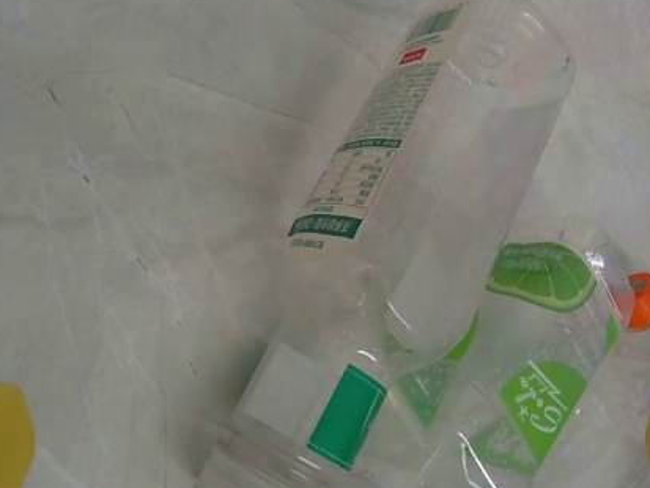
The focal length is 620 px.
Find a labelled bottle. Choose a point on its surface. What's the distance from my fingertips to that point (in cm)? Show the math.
Where the fingertips would meet: pixel (339, 415), depth ≈ 9.3 cm
Labelled bottle: pixel (403, 219), depth ≈ 19.2 cm
Ahead = object depth - fingertip depth = 19.2 - 9.3 = 9.9 cm
Right of the fingertips ≈ 2.1 cm
Down from the fingertips ≈ -2.3 cm
Distance = √(ahead² + right² + down²) = √(9.9² + 2.1² + (-2.3)²) = 10.4 cm
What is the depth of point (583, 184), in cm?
35.6
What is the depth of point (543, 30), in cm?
23.4
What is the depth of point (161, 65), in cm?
21.2
